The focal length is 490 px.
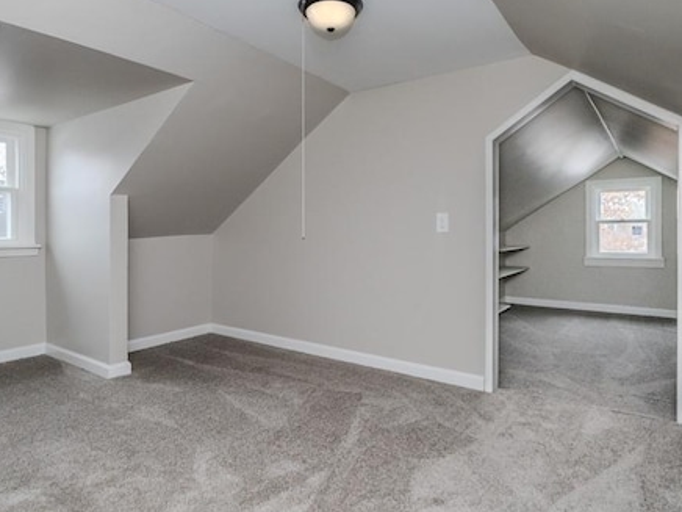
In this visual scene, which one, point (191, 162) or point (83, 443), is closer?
point (83, 443)

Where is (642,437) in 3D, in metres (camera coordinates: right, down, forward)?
(1.46, 0.88, 2.45)

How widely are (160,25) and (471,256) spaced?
2193mm

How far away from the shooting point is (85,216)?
3.53m

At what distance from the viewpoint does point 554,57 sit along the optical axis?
8.72 feet

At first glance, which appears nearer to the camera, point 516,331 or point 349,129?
point 349,129

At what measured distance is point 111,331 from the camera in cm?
339

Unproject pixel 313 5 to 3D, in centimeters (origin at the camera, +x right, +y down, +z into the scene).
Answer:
(-12, -108, 208)

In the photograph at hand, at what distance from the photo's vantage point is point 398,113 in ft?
11.1

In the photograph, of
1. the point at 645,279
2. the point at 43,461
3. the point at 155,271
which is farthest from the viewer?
the point at 645,279

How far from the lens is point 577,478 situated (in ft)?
6.80

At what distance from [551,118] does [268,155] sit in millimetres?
2215

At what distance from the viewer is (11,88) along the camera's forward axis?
2.83m

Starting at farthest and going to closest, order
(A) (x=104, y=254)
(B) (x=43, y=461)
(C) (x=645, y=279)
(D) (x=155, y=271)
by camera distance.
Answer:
(C) (x=645, y=279) → (D) (x=155, y=271) → (A) (x=104, y=254) → (B) (x=43, y=461)

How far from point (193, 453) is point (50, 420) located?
3.09ft

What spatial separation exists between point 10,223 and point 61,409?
69.5 inches

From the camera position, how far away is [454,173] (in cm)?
319

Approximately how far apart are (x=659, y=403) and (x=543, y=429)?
34.7 inches

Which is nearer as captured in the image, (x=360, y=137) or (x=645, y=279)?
(x=360, y=137)

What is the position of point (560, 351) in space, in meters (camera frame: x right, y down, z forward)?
(1.80, 0.77, 4.10)

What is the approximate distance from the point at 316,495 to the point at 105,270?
2276mm

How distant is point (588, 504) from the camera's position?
74.2 inches

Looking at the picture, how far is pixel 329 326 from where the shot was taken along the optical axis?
3847mm
